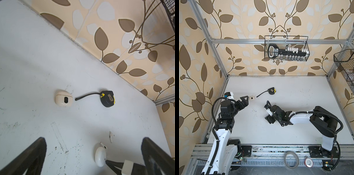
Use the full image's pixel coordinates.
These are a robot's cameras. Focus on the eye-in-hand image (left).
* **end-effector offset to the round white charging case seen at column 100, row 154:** Right by 0.022 metres / down by 0.231 metres / forward by 0.127 metres
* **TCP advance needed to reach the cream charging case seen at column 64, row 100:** 0.191 metres
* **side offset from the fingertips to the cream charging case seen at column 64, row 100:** Left by 0.089 metres
